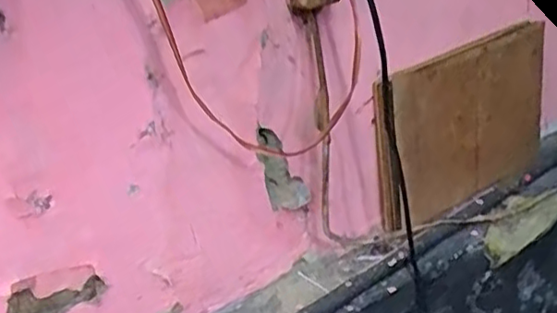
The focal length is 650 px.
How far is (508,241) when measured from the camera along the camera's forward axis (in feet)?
3.362

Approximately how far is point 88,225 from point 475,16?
1.995ft

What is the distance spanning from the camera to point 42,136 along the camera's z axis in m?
0.665

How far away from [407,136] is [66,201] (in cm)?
47.4

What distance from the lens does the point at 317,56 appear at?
0.771 m

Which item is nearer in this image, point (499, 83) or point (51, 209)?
point (51, 209)

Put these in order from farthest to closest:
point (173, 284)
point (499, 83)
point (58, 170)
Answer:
point (499, 83)
point (173, 284)
point (58, 170)

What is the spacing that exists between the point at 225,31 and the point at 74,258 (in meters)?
0.308

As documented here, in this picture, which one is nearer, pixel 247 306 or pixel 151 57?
pixel 151 57

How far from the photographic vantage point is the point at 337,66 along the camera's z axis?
83.3 centimetres

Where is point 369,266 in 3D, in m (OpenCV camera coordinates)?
(0.129, 0.155, 0.914)

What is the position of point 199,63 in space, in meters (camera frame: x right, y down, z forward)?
(-0.087, -0.102, 0.704)

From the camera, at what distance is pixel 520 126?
1050 millimetres

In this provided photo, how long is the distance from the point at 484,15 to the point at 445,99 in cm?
13.5

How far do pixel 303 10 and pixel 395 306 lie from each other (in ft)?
1.426

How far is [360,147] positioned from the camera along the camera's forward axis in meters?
0.918

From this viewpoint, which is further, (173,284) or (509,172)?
(509,172)

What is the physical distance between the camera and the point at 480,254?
98.4 centimetres

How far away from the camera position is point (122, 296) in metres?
0.790

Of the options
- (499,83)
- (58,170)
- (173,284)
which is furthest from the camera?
(499,83)

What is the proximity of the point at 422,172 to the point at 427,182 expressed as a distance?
22 mm

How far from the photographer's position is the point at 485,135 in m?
1.010

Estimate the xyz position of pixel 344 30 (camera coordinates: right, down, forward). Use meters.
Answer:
(0.083, -0.158, 0.818)
